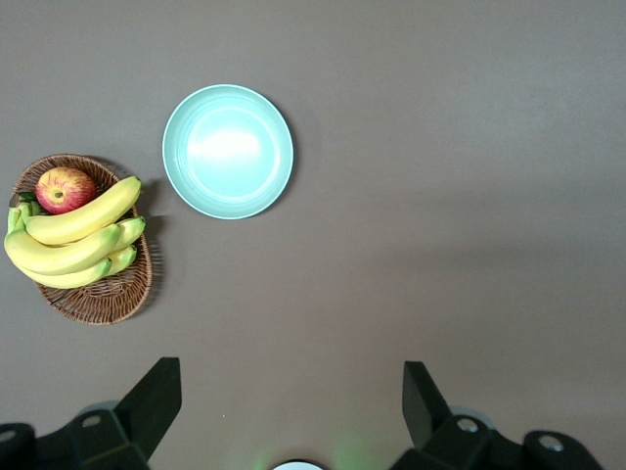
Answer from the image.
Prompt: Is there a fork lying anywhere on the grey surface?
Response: No, there isn't.

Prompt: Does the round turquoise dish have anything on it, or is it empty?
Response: The turquoise dish is empty.

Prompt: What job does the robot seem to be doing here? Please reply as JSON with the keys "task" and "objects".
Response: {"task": "possibly moving fruit between the basket and the plate", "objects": ["apple", "bananas", "basket", "plate"]}

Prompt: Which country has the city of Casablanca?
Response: Casablanca is in Morocco.

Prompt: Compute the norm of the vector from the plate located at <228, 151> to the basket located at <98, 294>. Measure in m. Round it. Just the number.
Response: 0.33

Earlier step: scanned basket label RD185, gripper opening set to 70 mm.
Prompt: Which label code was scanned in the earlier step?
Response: RD185

